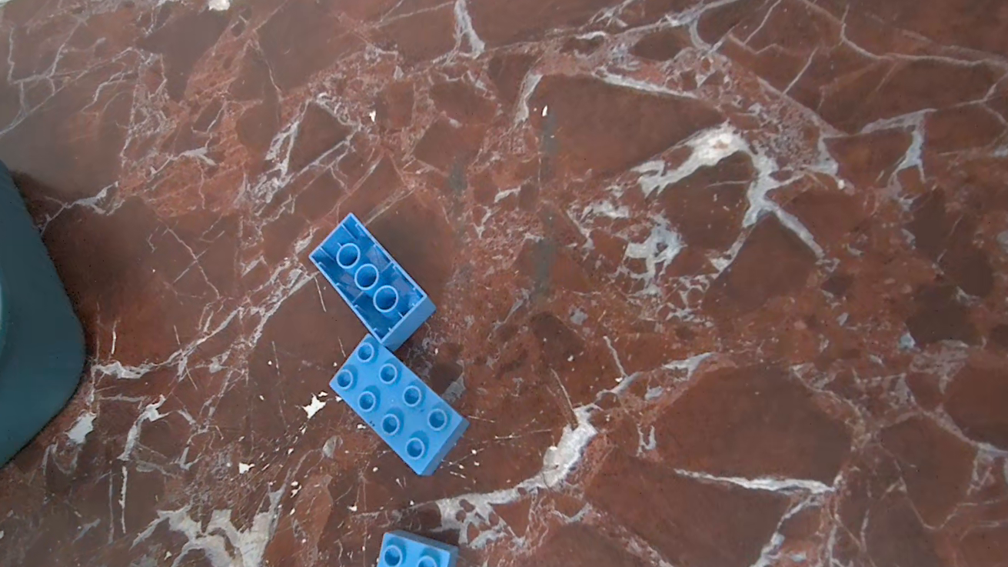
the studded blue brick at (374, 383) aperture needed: 3.2 centimetres.
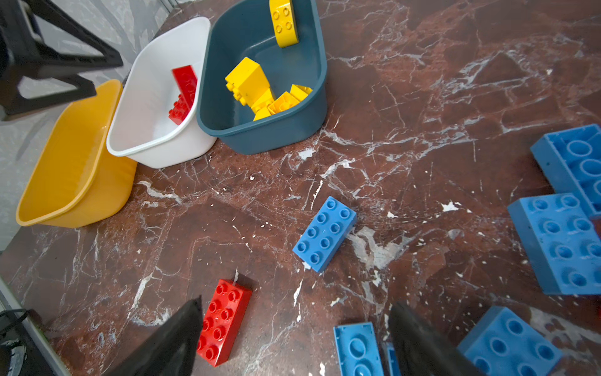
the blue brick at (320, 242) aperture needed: 3.4 centimetres.
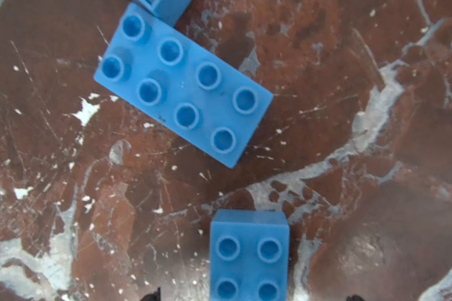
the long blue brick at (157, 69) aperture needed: 3.2 centimetres.
